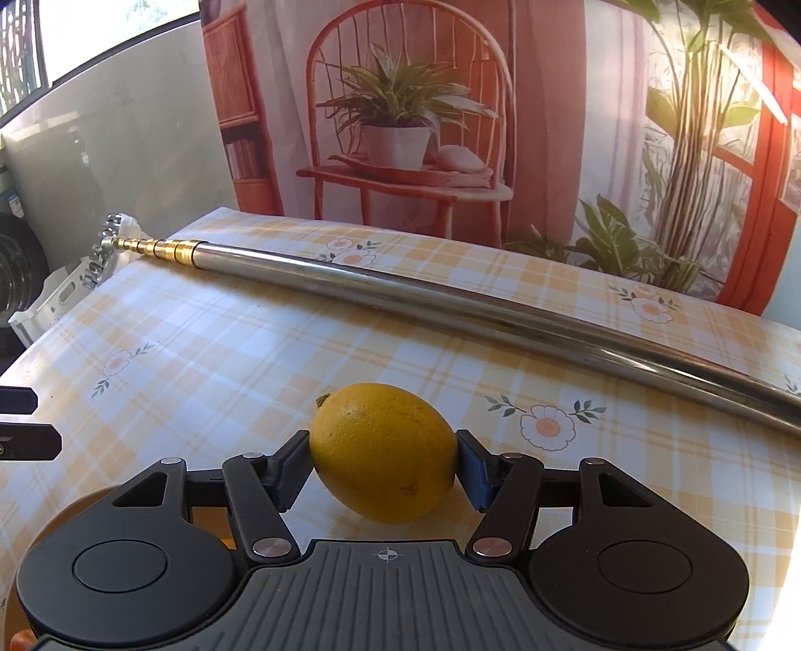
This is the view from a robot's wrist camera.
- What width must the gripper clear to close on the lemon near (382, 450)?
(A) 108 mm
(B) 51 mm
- (B)
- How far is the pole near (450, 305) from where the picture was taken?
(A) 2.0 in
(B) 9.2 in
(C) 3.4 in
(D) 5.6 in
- (B)
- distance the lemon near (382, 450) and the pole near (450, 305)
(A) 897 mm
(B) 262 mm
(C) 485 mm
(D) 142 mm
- (D)
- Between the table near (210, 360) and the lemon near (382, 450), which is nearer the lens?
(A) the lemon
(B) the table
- (A)
